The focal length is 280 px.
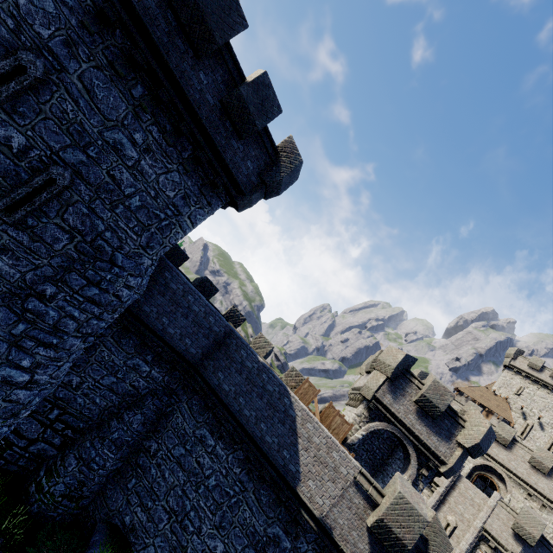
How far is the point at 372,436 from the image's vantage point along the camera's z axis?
19.4m

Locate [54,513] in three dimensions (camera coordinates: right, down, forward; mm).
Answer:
(-8952, 9543, 11125)

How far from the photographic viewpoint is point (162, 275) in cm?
1238

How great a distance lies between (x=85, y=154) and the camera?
315 inches

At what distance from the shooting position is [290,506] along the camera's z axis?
11.7m

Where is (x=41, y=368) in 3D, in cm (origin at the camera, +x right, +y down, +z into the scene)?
(-746, 291, 876)

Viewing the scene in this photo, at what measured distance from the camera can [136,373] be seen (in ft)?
43.0

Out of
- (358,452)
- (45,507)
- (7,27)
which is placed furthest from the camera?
(358,452)

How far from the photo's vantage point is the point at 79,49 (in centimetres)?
720

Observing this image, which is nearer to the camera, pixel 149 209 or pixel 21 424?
pixel 149 209

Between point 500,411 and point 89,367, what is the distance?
1874 inches

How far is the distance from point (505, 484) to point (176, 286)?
34.7 metres

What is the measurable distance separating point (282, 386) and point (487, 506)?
23.0 m

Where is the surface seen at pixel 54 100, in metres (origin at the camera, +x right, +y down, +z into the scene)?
(-5.83, -4.63, 7.27)

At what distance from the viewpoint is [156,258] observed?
1033 centimetres

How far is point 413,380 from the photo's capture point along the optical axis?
16.5m

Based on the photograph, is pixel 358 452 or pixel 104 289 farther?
pixel 358 452

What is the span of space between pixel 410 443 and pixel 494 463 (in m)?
19.4

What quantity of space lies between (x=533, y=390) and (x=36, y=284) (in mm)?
54862

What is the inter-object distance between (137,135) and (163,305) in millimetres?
7058

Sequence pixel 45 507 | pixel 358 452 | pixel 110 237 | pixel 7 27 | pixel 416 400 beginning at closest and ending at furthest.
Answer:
pixel 7 27 → pixel 110 237 → pixel 45 507 → pixel 416 400 → pixel 358 452

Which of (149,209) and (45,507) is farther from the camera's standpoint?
(45,507)

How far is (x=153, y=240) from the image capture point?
32.6ft
